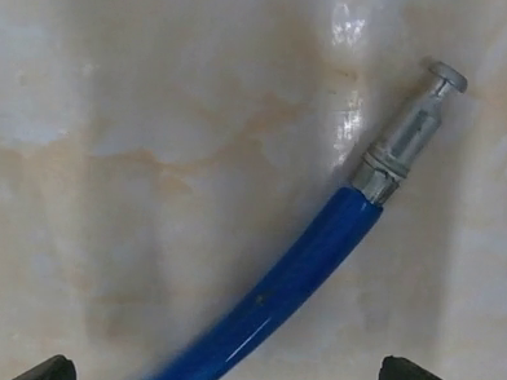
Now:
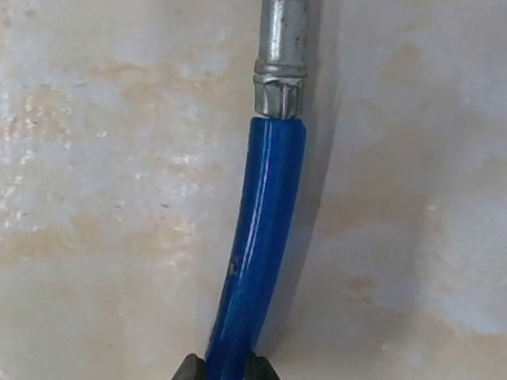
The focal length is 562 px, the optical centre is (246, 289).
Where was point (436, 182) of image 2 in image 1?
out of view
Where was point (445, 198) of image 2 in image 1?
out of view
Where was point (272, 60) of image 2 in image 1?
moved
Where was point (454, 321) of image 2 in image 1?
[12, 142]
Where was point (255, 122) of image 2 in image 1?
moved
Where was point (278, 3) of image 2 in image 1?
moved
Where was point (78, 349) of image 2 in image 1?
out of view
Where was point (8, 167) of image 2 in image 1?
out of view
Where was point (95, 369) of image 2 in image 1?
out of view
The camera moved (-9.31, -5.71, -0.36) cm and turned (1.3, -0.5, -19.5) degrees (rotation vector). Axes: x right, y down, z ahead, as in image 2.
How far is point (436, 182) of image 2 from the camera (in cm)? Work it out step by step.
In image 1: out of view, so can't triangulate
Depth by eye ~ 12.7 cm
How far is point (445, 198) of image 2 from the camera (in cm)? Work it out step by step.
In image 1: out of view, so can't triangulate
Depth by eye ~ 12.8 cm
